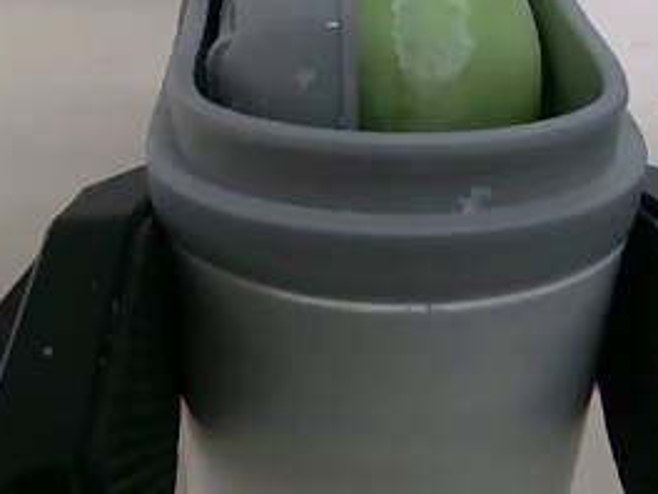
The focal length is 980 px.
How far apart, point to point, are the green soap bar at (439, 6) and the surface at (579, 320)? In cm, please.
2.8 centimeters
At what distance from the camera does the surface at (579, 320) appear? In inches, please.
3.1 inches
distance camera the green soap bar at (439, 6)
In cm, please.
7.9 centimeters
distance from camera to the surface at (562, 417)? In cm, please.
8.7 centimeters
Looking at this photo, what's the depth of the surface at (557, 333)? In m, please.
0.078 meters
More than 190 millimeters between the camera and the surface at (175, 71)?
No
